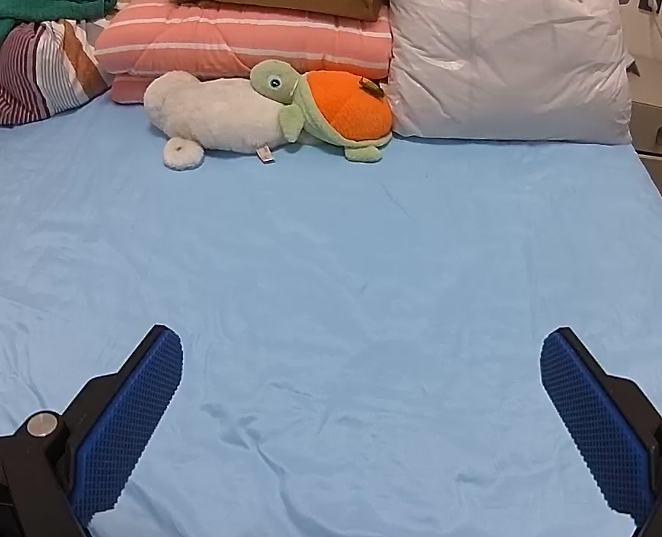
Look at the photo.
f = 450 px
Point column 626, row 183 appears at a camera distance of 67.5 cm.
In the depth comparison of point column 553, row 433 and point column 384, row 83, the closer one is point column 553, row 433.
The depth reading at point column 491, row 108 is 68.6 cm.
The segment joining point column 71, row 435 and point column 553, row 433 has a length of 46.1 cm.
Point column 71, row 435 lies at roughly 7.6 cm from the camera.
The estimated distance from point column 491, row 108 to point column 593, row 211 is 24.5 cm.
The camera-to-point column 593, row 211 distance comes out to 62.9 cm.
